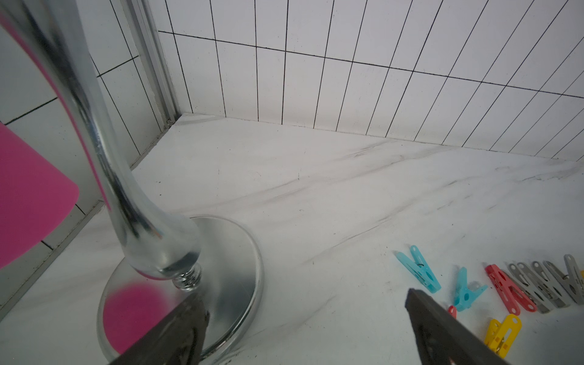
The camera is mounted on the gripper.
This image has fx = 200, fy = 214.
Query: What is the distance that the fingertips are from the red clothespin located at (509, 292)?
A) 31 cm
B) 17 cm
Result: A
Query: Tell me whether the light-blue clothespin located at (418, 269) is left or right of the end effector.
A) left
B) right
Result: B
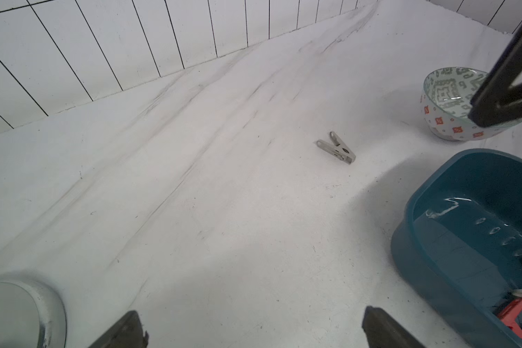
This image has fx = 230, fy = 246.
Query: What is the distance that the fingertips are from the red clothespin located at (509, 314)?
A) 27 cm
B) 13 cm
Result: A
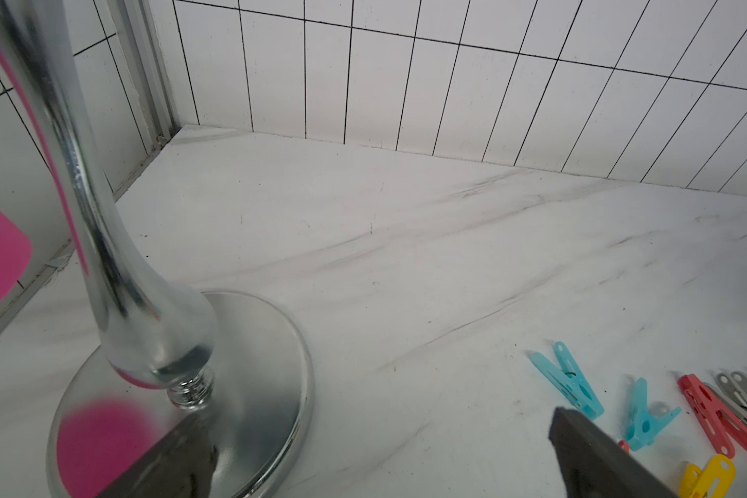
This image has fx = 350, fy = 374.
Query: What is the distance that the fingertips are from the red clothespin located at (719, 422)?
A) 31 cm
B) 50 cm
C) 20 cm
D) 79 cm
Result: A
